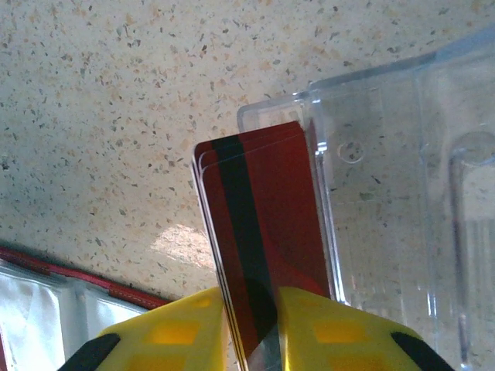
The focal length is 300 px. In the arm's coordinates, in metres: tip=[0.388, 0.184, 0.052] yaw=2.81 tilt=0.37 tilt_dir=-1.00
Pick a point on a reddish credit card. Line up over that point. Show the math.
Reddish credit card: pixel (257, 192)
Where the gripper would land: (253, 300)
Gap right in the picture: about 0.002 m
Gap up in the picture: about 0.034 m
Picture right, in the arm's axes = (cos(yaw), sin(yaw)) = (cos(2.81), sin(2.81)) = (-0.946, 0.326)
Picture up, in the arm's axes = (-sin(yaw), cos(yaw)) = (-0.326, -0.946)
Move = gap right * picture right + gap up * picture up = 0.002 * (-0.946, 0.326) + 0.034 * (-0.326, -0.946) = (-0.013, -0.032) m
New position = tip + move = (0.388, 0.184) + (-0.013, -0.032) = (0.375, 0.152) m
Distance to move = sqrt((-0.013)^2 + (-0.032)^2) = 0.035 m
Lined up already (within 0.02 m)? 0.035 >= 0.02, so no
